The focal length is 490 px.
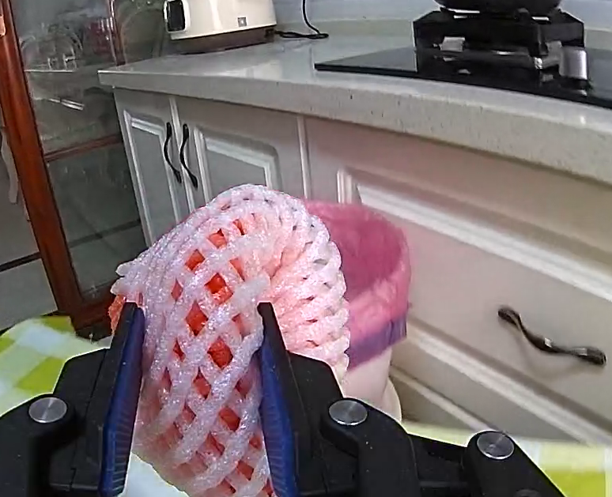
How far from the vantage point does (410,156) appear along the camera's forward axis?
19.70 inches

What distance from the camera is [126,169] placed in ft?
4.752

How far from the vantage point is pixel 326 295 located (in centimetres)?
13.7

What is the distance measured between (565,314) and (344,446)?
1.374 ft

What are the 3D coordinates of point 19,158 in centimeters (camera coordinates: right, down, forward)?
(-78.7, -24.3, 116.7)

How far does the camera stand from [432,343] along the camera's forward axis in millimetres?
584

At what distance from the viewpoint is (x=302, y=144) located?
0.644 metres

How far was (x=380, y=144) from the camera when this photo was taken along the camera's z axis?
20.81 inches

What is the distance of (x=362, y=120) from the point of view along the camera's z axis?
503 mm

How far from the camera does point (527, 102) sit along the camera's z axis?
388 mm

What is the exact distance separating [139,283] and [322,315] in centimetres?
5.1

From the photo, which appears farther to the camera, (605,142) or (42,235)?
(42,235)

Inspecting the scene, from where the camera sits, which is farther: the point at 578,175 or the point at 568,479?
the point at 578,175

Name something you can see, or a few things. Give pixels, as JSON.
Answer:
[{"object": "bin", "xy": [375, 279]}, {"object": "pink foam fruit net", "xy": [232, 358]}]

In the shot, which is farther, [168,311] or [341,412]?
[168,311]

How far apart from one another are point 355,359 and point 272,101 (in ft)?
1.179

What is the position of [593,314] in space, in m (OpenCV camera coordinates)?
(0.269, 0.065, 0.393)

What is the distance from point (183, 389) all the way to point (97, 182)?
144.5 cm
